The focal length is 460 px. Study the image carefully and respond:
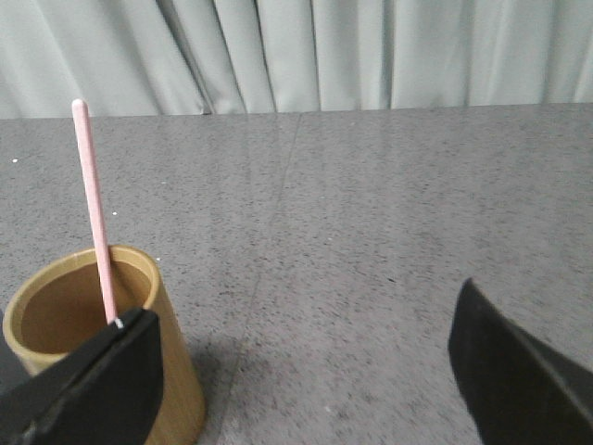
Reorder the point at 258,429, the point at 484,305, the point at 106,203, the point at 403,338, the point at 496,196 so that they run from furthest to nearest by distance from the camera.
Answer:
the point at 106,203 → the point at 496,196 → the point at 403,338 → the point at 258,429 → the point at 484,305

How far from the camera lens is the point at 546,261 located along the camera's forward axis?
418 mm

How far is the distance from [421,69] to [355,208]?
274 mm

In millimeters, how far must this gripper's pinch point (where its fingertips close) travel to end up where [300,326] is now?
274

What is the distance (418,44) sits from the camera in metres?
0.636

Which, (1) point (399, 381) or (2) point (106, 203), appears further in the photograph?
(2) point (106, 203)

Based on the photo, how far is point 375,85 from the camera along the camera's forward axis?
2.247ft

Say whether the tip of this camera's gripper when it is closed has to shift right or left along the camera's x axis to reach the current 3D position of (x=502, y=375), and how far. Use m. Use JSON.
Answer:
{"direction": "right", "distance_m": 0.038}

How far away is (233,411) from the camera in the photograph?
12.96 inches

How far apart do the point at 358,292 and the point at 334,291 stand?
2.1 centimetres

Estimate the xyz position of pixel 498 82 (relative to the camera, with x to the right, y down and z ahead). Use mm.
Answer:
(289, -184, 651)

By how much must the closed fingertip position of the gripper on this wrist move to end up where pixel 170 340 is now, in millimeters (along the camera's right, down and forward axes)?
(-74, 43, 150)

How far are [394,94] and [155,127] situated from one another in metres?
0.372

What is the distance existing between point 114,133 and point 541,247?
23.75 inches

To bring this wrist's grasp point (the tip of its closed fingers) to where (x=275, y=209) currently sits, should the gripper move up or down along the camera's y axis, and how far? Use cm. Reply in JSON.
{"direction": "up", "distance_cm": 3.5}

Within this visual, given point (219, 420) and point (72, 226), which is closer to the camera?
point (219, 420)

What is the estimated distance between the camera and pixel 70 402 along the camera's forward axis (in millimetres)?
76

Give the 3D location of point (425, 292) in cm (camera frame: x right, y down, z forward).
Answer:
(11.6, 7.1, 40.1)

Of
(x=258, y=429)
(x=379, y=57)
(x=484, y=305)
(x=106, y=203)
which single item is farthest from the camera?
(x=379, y=57)

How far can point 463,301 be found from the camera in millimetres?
111

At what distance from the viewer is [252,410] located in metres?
0.328

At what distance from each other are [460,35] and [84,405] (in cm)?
66.7

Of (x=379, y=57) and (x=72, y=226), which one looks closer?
(x=72, y=226)

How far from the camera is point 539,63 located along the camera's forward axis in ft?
2.064

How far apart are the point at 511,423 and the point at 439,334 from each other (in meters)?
0.294

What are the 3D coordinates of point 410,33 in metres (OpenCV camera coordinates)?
(0.160, -0.243, 0.627)

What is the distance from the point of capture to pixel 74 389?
0.078m
